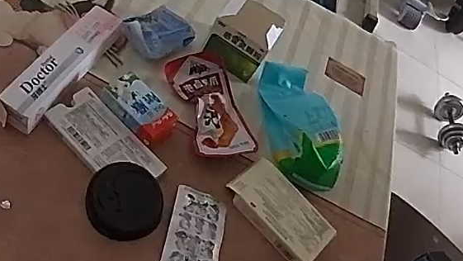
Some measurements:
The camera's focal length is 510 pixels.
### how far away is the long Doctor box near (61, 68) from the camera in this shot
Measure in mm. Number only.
582

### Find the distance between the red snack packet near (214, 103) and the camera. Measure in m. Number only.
0.651

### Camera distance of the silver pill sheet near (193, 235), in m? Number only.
0.540

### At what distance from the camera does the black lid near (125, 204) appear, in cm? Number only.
52.6

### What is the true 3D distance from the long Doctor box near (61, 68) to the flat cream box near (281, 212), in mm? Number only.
309

